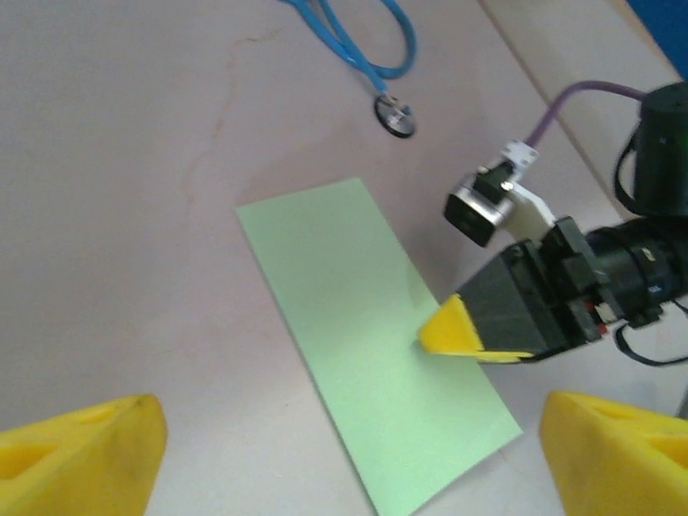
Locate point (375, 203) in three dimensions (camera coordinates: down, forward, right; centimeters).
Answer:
(-4.2, 32.8, 2.4)

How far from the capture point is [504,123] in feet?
1.675

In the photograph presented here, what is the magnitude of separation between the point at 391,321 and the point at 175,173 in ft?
0.542

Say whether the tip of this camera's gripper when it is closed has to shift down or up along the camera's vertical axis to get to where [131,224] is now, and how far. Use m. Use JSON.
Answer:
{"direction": "up", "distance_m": 0.052}

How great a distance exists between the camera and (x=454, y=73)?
0.493m

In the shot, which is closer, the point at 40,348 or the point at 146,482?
the point at 146,482

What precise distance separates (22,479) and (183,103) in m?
0.254

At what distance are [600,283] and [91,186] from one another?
26.8 cm

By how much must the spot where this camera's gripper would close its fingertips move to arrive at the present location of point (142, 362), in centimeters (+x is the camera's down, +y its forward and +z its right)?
(1.4, 10.3, -9.6)

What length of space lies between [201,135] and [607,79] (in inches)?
23.99

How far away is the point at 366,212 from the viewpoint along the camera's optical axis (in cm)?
31.8

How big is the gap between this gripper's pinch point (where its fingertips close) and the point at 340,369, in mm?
160

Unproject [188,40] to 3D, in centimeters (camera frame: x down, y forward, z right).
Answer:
(-15.3, 29.5, -11.0)

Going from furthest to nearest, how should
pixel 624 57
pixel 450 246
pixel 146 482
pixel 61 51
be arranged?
pixel 624 57 > pixel 450 246 > pixel 61 51 > pixel 146 482

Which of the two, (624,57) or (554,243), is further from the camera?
(624,57)

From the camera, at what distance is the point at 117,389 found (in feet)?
0.612

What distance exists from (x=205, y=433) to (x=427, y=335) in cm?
13.4

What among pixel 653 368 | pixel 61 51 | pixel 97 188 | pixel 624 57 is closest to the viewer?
pixel 97 188

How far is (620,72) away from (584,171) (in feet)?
0.514

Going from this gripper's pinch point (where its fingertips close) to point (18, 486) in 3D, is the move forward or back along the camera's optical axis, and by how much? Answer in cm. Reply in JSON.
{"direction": "back", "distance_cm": 3.5}

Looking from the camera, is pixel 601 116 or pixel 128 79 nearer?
pixel 128 79

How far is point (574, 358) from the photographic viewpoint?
38.2 cm

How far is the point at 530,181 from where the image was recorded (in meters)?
0.483

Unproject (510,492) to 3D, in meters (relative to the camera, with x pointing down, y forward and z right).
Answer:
(0.156, 0.278, 0.110)

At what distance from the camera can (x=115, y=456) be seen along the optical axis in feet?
0.251

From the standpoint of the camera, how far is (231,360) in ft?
0.717

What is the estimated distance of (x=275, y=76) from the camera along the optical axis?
32.7 cm
